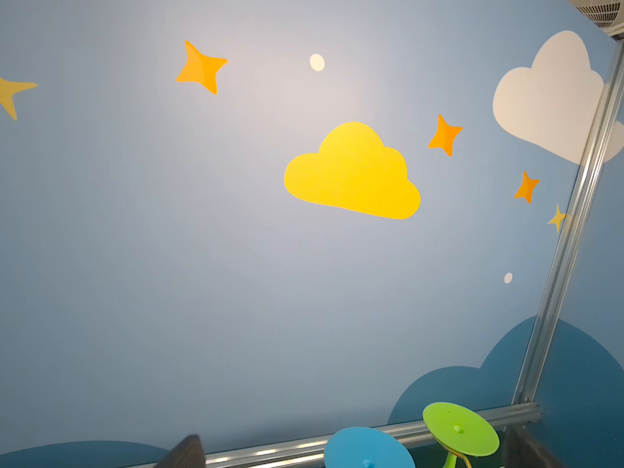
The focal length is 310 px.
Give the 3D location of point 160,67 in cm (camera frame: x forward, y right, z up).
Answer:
(43.1, -17.8, 18.5)

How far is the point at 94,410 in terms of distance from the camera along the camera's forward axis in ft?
1.55

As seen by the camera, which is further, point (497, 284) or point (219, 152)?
point (497, 284)

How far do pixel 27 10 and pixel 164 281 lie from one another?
303mm

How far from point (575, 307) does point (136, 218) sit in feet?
3.01

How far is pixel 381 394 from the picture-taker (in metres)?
0.62

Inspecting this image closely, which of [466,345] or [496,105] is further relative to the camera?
[466,345]

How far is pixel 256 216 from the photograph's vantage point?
49.0 cm

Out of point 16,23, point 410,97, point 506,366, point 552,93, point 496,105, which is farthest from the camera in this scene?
point 506,366

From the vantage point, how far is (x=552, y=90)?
621 mm

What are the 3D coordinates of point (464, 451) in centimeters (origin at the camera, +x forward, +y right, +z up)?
(26.0, 14.3, -18.9)

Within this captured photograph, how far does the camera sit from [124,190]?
1.448 feet

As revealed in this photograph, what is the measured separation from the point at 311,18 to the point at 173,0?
0.17 meters

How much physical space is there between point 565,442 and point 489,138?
70.0cm

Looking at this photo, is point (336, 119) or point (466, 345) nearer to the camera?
point (336, 119)

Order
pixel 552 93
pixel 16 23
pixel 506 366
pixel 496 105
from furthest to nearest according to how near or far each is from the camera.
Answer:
pixel 506 366 > pixel 552 93 > pixel 496 105 > pixel 16 23

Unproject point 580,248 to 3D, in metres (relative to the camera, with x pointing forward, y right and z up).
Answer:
(0.686, 0.657, -0.033)

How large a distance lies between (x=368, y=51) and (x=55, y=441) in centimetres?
69.0

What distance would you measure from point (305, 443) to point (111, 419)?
0.999 ft

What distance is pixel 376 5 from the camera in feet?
1.60

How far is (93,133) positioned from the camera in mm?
426

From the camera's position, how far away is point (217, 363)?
0.51 metres

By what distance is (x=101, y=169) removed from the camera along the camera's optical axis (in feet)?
1.42
